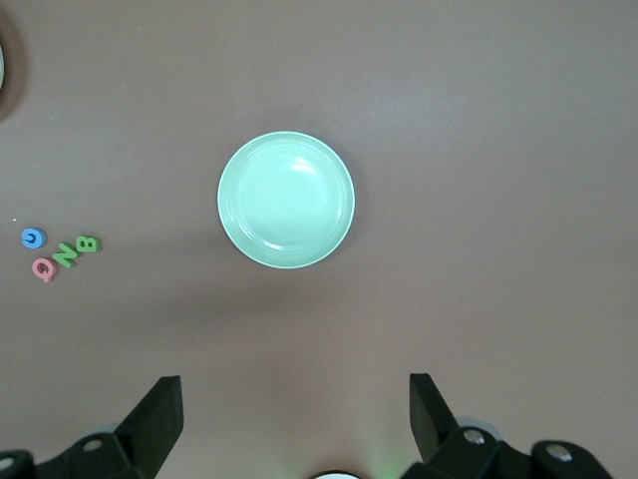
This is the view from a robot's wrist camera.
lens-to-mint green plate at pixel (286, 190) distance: 575 millimeters
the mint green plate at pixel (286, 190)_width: 196 millimeters
